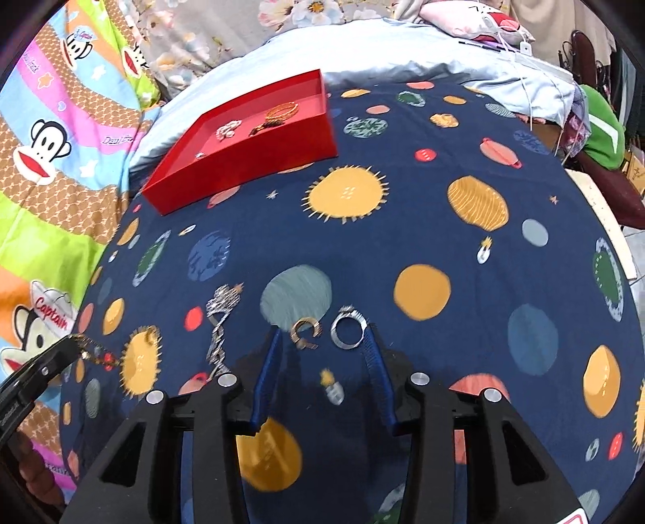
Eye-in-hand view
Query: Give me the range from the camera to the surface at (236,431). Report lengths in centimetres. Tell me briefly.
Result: Looks like 6.5 centimeters.
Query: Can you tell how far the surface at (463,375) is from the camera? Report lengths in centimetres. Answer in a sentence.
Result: It's 10.9 centimeters away.
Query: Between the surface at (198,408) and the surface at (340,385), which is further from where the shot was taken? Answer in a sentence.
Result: The surface at (340,385), it's more distant.
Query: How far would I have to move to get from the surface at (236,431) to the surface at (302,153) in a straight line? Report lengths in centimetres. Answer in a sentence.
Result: It's about 23.1 centimeters.
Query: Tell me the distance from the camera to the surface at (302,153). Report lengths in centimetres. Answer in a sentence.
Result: Its depth is about 22.4 centimeters.
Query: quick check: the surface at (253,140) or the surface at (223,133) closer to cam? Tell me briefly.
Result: Going with the surface at (253,140).
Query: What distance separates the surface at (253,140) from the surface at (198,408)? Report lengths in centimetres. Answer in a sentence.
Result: The distance is about 22.1 centimeters.
